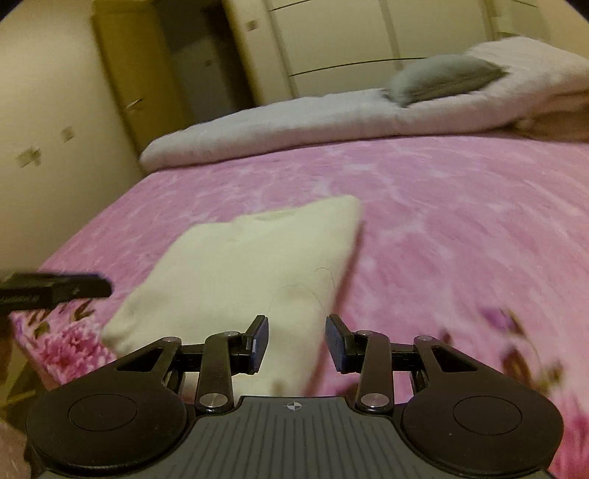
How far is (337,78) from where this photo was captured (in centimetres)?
172.0

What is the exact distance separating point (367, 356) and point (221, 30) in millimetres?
2863

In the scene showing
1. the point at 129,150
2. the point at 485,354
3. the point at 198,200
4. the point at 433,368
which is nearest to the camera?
the point at 433,368

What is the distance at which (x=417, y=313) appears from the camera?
0.782ft

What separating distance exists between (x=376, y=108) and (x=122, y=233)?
0.775 meters

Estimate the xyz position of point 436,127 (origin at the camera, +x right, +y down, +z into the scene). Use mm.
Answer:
(376, -328, 576)

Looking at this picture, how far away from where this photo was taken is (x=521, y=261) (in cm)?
23.7

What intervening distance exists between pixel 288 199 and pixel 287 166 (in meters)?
0.187

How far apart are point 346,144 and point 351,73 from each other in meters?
1.449

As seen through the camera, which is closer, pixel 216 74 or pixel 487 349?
pixel 487 349

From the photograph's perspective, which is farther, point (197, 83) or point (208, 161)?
point (197, 83)

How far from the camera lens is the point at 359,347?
95mm

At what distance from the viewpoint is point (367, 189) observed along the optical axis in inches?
18.89

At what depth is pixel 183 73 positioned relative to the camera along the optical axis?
2.096 m

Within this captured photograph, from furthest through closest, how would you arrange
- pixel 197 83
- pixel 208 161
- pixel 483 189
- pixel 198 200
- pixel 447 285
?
pixel 197 83, pixel 208 161, pixel 198 200, pixel 483 189, pixel 447 285

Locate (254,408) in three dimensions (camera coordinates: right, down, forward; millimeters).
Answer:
(-8, 35, 56)

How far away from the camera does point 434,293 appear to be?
0.250 metres

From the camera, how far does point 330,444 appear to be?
45mm

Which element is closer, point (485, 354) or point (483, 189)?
point (485, 354)

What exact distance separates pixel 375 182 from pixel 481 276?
0.296m

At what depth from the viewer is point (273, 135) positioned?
0.790 m

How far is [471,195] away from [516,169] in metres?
0.176

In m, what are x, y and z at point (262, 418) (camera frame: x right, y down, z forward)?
(-0.006, 0.036, 0.052)
